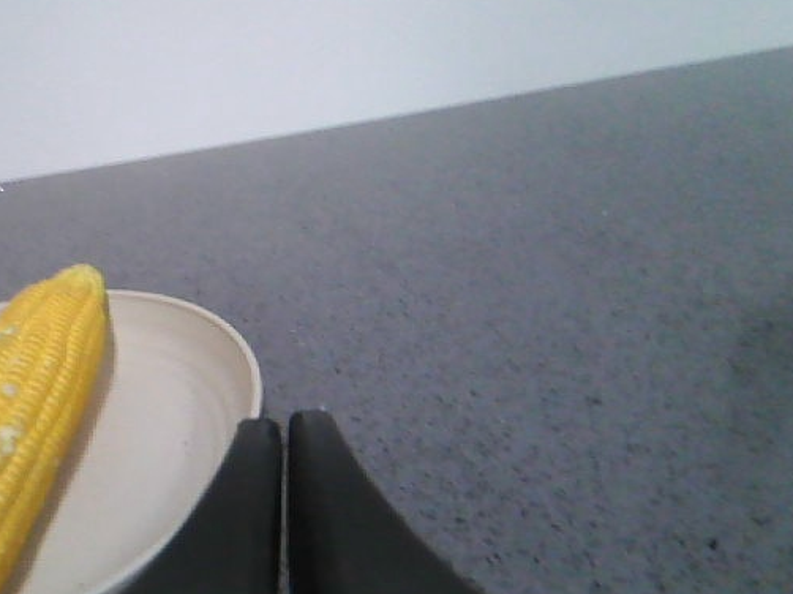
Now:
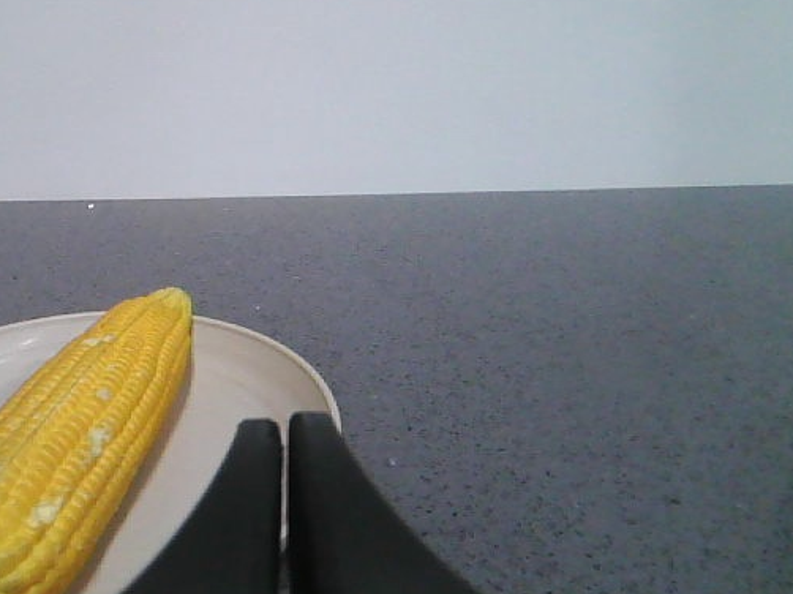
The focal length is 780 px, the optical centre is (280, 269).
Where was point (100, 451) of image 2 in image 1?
[11, 449]
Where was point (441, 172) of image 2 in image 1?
[354, 102]
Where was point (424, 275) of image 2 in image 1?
[343, 211]
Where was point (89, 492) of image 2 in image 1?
[4, 493]
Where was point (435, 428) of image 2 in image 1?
[361, 366]
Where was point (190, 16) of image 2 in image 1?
out of view
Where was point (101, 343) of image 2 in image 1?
[3, 336]
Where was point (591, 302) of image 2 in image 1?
[508, 213]
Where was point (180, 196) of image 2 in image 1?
[93, 165]
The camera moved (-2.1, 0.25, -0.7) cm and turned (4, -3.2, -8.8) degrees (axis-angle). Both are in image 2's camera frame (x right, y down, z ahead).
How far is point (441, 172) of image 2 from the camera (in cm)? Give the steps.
Same point in image 1: (354, 102)
Lens distortion: small
Corrected for the turn = (354, 102) rotated by (-4, 3.2, 8.8) degrees = (417, 173)
Disparity in x = 417 - 441 = -24 px
Pixels from centre = 417 - 280 = 137 px
Depth = (focal length × move right - pixels from centre × move ahead) / disparity = (780 × (-2.1) - 137 × (-0.7)) / (-24) = (-1638 - (-95.9)) / (-24) = -1542.1 / (-24) = 64.3 cm
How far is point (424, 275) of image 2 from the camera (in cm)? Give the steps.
Same point in image 1: (343, 211)
Lens distortion: small
Corrected for the turn = (343, 211) rotated by (-4, 3.2, 8.8) degrees = (391, 279)
Disparity in x = 391 - 424 = -33 px
Pixels from centre = 391 - 280 = 111 px
Depth = (focal length × move right - pixels from centre × move ahead) / disparity = (780 × (-2.1) - 111 × (-0.7)) / (-33) = (-1638 - (-77.7)) / (-33) = -1560.3 / (-33) = 47.3 cm
